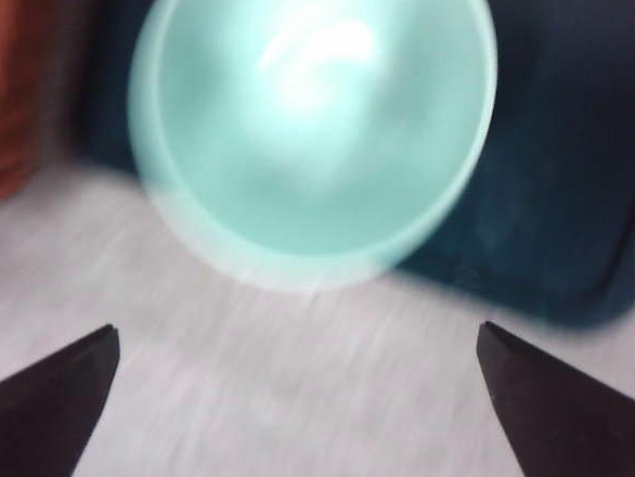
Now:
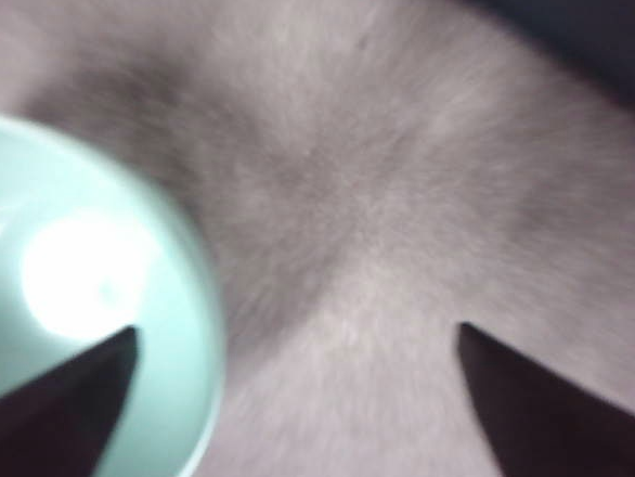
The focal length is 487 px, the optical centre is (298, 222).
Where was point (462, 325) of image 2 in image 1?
on the gripper
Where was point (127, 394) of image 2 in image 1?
on the gripper
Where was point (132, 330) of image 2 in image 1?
on the gripper
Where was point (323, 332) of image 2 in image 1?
out of view
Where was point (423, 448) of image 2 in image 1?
out of view
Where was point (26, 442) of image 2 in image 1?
on the gripper
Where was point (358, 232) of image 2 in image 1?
[339, 429]
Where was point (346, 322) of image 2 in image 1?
out of view
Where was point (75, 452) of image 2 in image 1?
on the gripper
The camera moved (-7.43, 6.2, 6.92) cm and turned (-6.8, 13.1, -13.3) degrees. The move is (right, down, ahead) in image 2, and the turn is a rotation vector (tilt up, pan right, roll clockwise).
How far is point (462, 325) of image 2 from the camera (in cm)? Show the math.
Match in image 1: it moves with the camera, so can't triangulate
Depth by eye ≈ 12.2 cm
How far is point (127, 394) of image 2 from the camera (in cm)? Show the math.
Match in image 1: it moves with the camera, so can't triangulate
Depth by eye ≈ 11.6 cm
